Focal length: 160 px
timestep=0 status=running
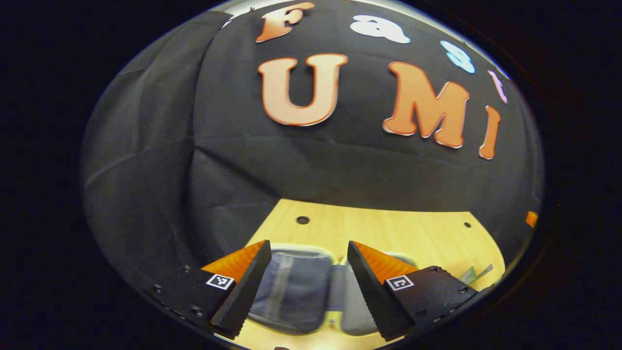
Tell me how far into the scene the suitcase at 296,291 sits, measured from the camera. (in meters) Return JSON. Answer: {"answer_m": 0.273}
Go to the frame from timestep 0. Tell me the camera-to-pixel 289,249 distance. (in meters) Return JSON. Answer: {"answer_m": 0.384}
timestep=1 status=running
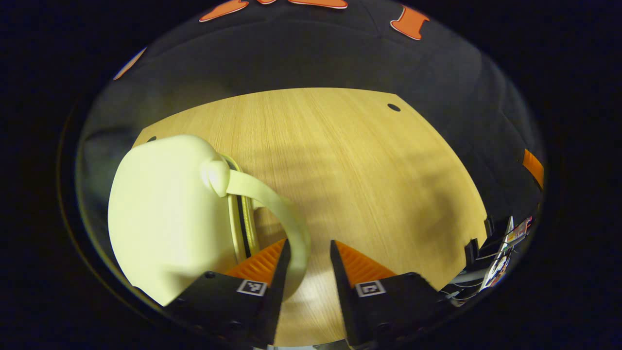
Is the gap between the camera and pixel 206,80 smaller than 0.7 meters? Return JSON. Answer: {"answer": true}
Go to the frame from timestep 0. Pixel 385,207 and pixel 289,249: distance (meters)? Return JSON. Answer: {"answer_m": 0.484}
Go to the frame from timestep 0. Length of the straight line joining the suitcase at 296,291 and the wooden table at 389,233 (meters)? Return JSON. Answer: {"answer_m": 0.422}
